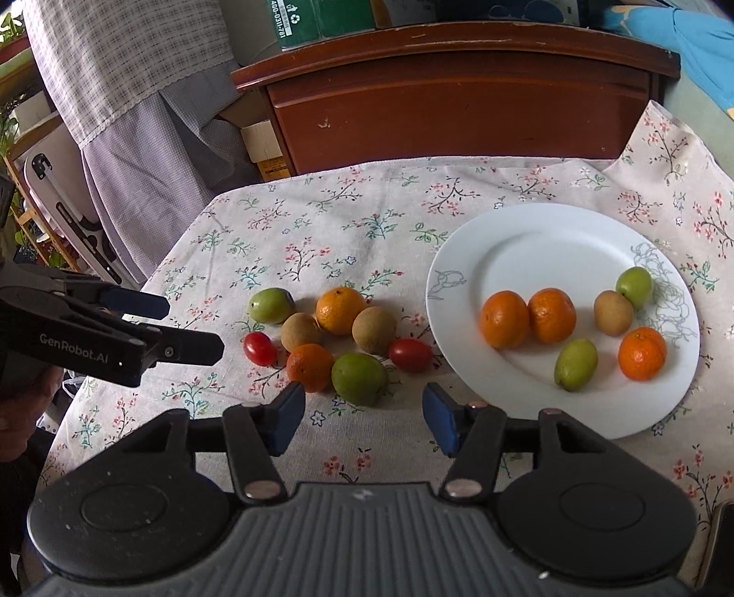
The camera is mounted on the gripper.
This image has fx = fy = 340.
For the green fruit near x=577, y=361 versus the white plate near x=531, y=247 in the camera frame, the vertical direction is down.
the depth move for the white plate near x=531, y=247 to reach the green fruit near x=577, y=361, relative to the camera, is closer
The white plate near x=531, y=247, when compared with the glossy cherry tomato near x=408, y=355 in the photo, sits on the right.
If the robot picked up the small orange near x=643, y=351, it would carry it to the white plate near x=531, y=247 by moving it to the left in the frame.
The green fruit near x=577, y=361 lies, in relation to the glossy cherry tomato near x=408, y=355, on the right side of it in the image.
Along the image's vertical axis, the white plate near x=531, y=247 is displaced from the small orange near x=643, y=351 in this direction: up.
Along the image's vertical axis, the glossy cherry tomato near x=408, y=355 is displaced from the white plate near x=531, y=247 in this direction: down.
